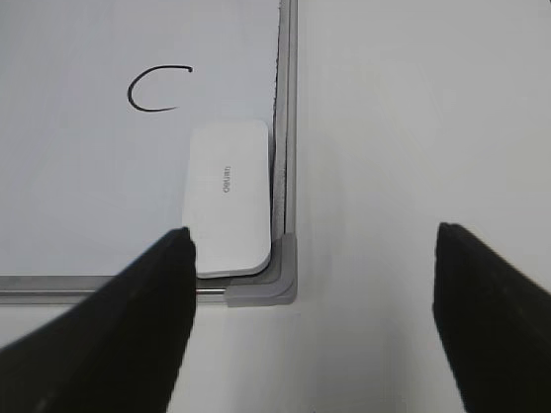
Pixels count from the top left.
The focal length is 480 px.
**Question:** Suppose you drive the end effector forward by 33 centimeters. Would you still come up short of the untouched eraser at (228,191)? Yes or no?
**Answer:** no

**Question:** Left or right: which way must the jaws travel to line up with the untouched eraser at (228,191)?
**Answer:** I'd say left.

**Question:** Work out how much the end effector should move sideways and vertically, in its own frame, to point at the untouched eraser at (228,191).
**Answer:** Shift 6.0 centimeters to the left and 9.8 centimeters down.

